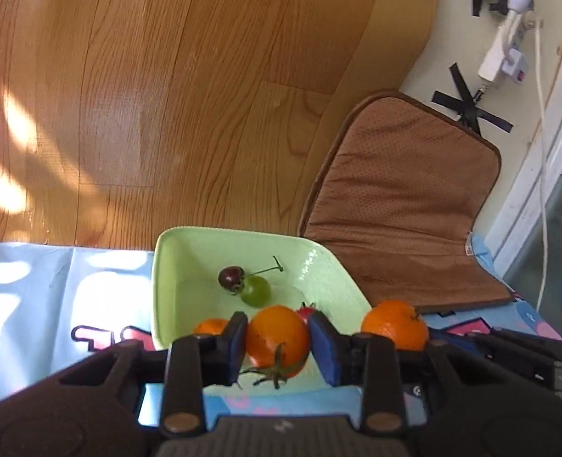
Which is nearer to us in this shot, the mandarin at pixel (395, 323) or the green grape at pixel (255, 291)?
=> mandarin
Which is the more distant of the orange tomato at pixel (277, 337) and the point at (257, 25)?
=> point at (257, 25)
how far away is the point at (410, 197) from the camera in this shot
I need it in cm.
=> 48.6
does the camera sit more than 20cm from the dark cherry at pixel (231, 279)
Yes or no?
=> yes
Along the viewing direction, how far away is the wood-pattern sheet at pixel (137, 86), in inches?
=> 11.5
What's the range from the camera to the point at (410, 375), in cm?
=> 9.3
